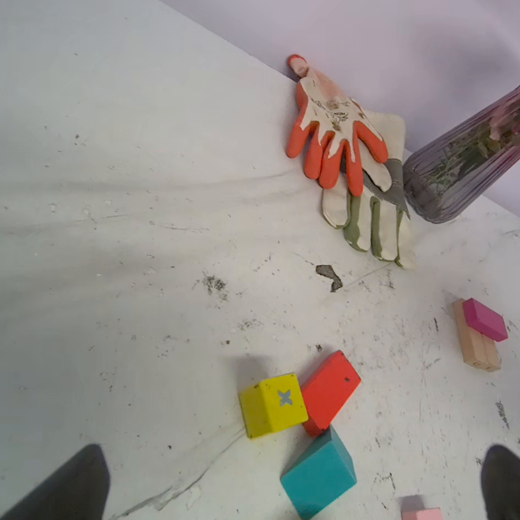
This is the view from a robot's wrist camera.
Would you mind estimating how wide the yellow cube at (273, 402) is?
1.5 in.
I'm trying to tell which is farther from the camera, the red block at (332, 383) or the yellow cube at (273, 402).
The red block.
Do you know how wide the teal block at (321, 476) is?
1.8 in.
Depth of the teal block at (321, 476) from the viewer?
9.4 in.
